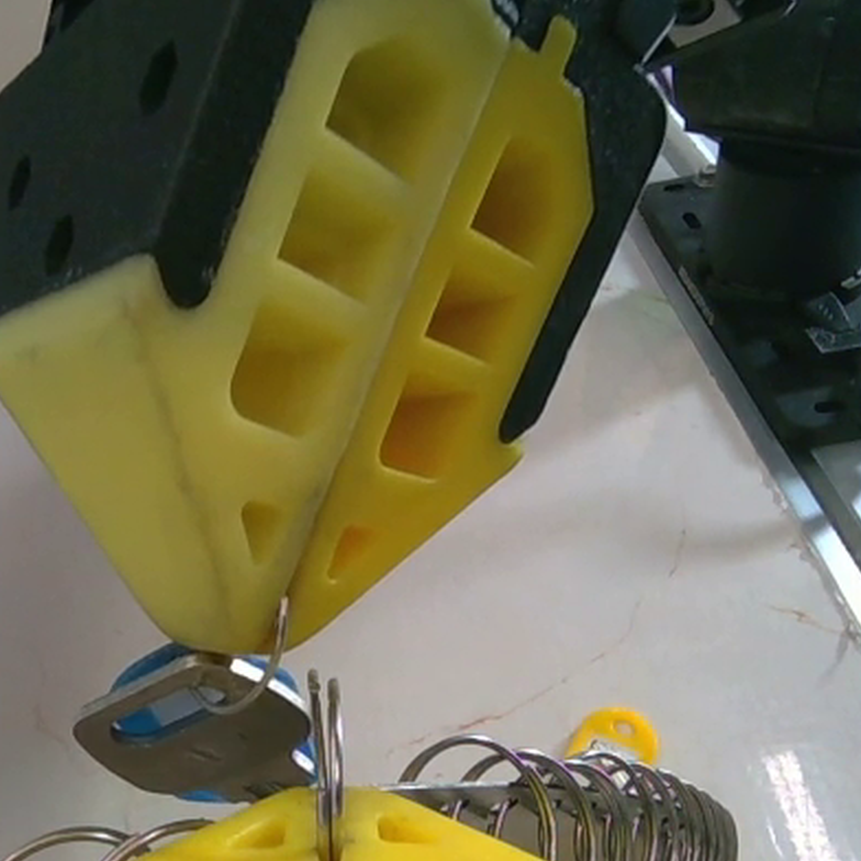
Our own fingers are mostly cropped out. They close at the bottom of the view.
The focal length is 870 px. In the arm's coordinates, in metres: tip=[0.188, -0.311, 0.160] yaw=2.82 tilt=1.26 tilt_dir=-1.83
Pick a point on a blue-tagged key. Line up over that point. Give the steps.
Blue-tagged key: at (176, 728)
Where the gripper would land: below the image
Error right in the image ≈ -0.015 m
Error up in the image ≈ 0.009 m
Image right, in the arm's axes = (cos(yaw), sin(yaw)) = (cos(2.82), sin(2.82)) = (-0.949, 0.316)
Image up, in the arm's axes = (-sin(yaw), cos(yaw)) = (-0.316, -0.949)
Move = error right * image right + error up * image up = -0.015 * (-0.949, 0.316) + 0.009 * (-0.316, -0.949) = (0.011, -0.013) m
Target = tip + move = (0.188, -0.311) + (0.011, -0.013) = (0.199, -0.324) m
Length of the move = sqrt(0.011^2 + (-0.013)^2) = 0.017 m
Lined up before the move (within 0.02 m)? 0.017 < 0.02, so yes
